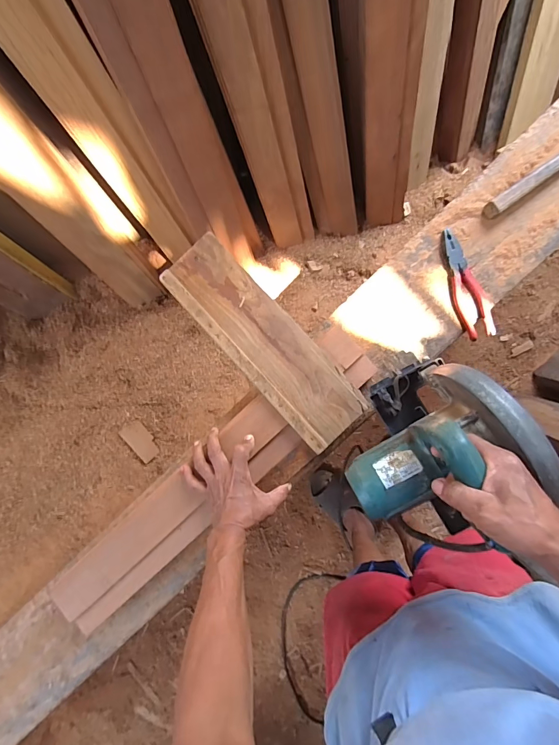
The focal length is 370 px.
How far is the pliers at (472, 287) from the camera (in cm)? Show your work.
Edges: (443, 231), (491, 336)
Physical size across the view ≈ 19.7 cm
Size in pixels = √((491 - 443)² + (336 - 231)²) = 115 px
Distance from the camera = focal length × physical size / size in pixels = 370 × 19.7 / 115 = 63.4 cm
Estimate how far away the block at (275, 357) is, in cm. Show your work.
Edges: (184, 254), (344, 431)
Physical size across the view ≈ 39.4 cm
Size in pixels = √((344 - 184)² + (431 - 254)²) = 239 px
Distance from the camera = focal length × physical size / size in pixels = 370 × 39.4 / 239 = 61.0 cm
